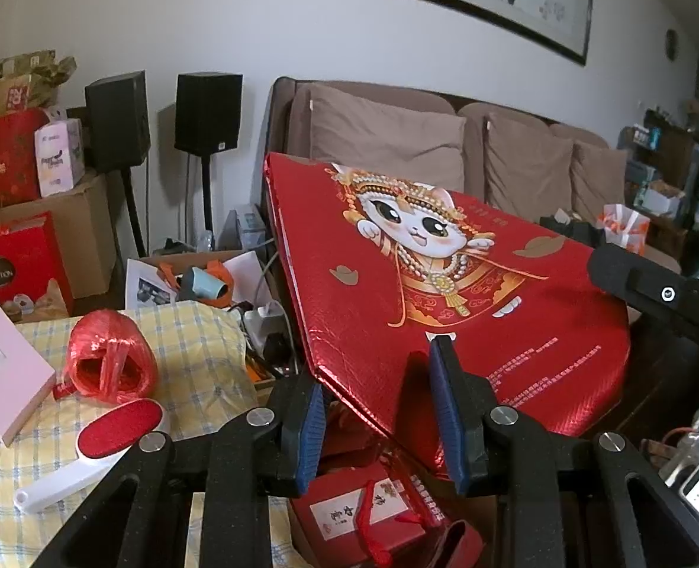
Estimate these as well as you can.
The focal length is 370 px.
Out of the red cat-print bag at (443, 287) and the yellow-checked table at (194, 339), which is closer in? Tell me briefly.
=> It's the red cat-print bag.
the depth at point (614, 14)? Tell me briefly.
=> The depth is 135.2cm.
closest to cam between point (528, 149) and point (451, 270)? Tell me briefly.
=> Should be point (451, 270).
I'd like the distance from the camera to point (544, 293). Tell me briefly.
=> About 15.2cm.
